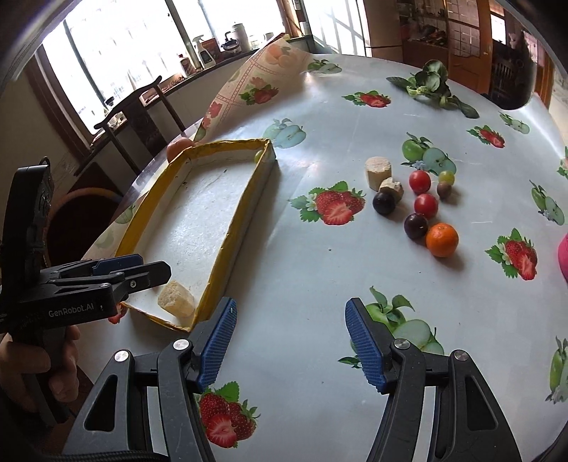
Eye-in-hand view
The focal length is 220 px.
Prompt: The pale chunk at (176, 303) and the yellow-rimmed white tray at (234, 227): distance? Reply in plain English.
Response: From the pale chunk at (176, 303) to the yellow-rimmed white tray at (234, 227) it is 101 millimeters.

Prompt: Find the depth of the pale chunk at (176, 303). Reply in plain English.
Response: The distance between the lens and the pale chunk at (176, 303) is 193 millimeters.

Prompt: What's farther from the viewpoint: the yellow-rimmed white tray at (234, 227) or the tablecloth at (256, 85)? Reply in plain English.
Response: Out of the yellow-rimmed white tray at (234, 227) and the tablecloth at (256, 85), the one further from the camera is the tablecloth.

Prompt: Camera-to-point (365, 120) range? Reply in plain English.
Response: From where the picture was taken, point (365, 120) is about 319 millimeters away.

